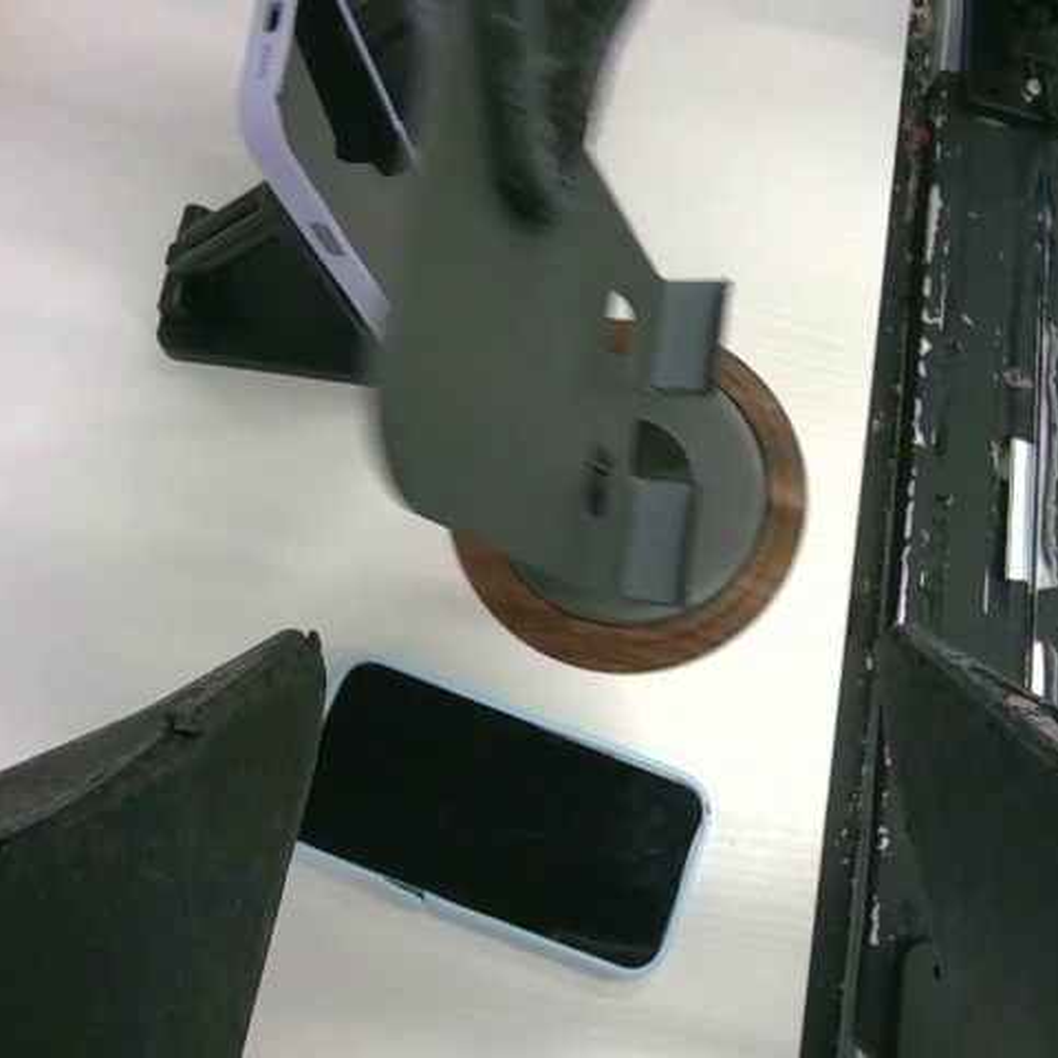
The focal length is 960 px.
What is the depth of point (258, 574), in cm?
37.4
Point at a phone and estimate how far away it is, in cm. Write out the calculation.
Pixel: (501, 812)
Edge pixels: (461, 921), (535, 723)
Size in the image = √((535 − 461)² + (921 − 723)²) = 211 px
Physical size ≈ 7.4 cm
Distance = focal length × physical size / size in the image = 960 × 7.4 / 211 = 33.7 cm
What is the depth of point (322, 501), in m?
0.387
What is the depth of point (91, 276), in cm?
40.3
